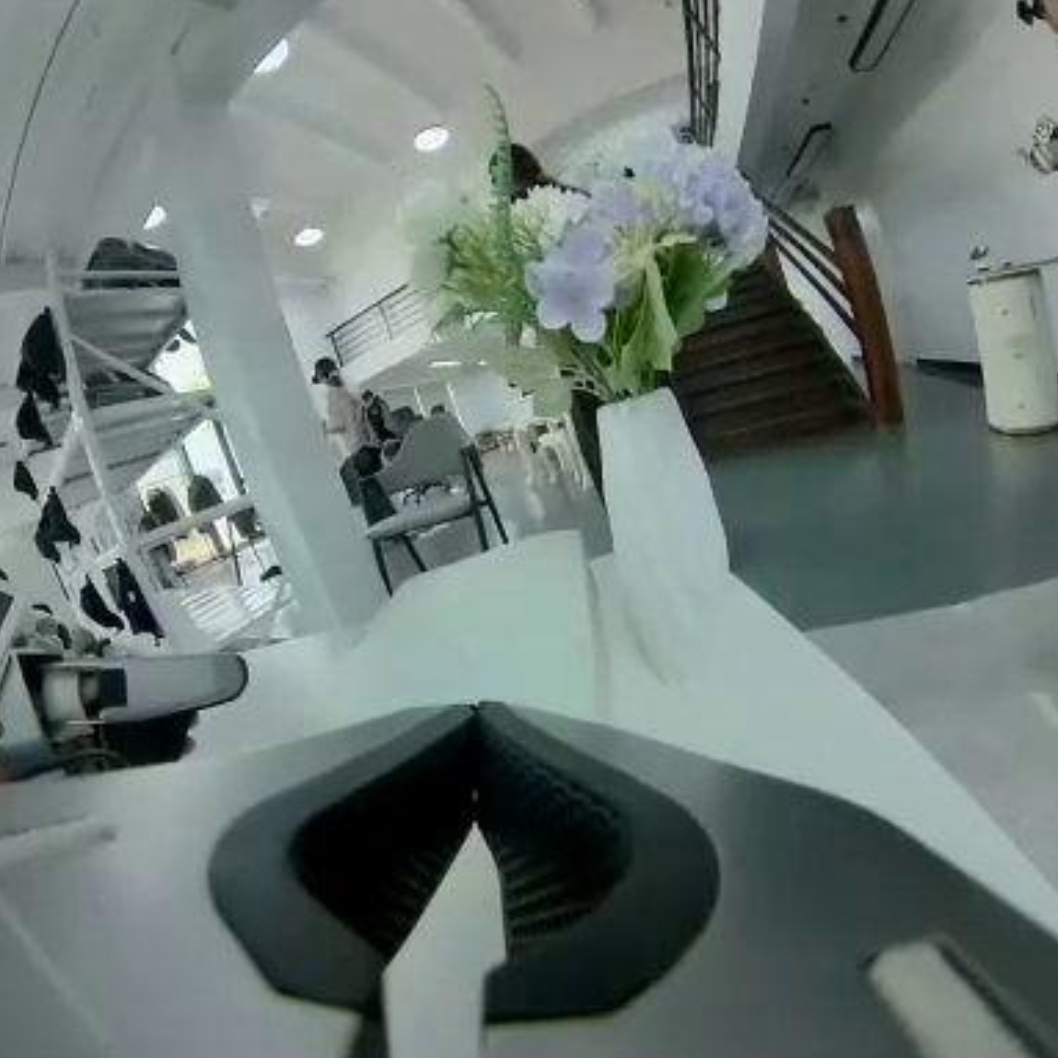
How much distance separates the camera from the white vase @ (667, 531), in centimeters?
25.2 centimeters
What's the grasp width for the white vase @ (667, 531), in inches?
2.8 inches
